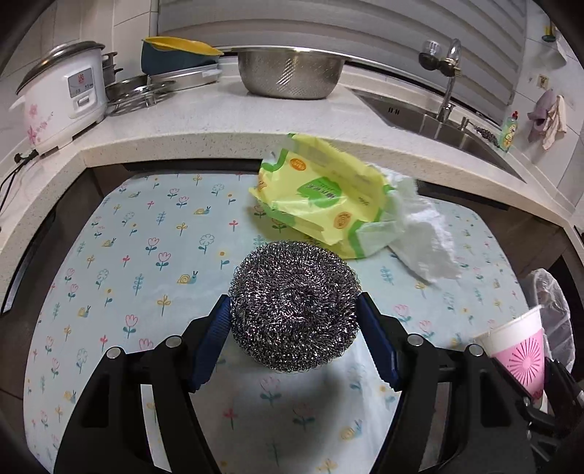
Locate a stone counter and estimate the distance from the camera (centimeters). (219, 120), 28.9 centimeters
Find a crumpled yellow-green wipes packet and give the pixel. (321, 193)
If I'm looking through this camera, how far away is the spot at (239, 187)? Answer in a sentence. Its depth is about 29.5 centimeters.
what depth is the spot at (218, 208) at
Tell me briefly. Estimated at 26.5 centimeters.
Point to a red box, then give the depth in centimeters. There isn't a red box in this view.
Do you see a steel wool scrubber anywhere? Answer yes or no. yes
